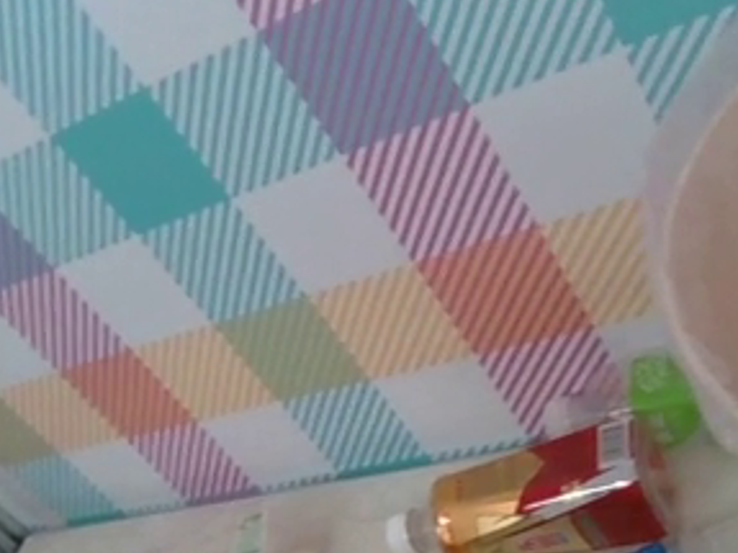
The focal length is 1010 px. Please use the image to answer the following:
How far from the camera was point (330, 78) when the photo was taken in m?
0.58

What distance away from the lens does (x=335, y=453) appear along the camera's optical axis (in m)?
0.81

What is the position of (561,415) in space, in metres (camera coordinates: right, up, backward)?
(0.127, -0.092, -0.662)

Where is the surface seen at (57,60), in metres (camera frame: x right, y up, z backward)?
(-0.186, 0.127, -0.622)

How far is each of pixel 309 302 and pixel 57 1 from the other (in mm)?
246

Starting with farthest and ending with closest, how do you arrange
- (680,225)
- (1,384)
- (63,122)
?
(1,384) > (63,122) > (680,225)

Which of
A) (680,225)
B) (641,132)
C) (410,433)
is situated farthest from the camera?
(410,433)

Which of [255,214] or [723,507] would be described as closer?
[723,507]

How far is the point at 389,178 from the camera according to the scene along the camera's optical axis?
618 mm

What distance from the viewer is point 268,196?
65.1cm

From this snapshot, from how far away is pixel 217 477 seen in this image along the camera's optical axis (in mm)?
880

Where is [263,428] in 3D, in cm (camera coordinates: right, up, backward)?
(-8.6, -12.4, -81.3)

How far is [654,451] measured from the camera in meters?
0.60

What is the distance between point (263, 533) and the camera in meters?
0.71

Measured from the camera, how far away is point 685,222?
0.32m

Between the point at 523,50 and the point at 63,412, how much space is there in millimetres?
535

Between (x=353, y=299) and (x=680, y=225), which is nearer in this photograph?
(x=680, y=225)

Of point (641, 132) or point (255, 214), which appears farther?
point (255, 214)

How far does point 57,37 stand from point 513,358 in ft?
1.15

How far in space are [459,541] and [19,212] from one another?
14.97 inches

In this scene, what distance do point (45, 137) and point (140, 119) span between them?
0.07 m

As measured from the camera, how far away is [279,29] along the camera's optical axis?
0.57 m

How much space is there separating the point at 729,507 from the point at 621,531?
2.53 inches
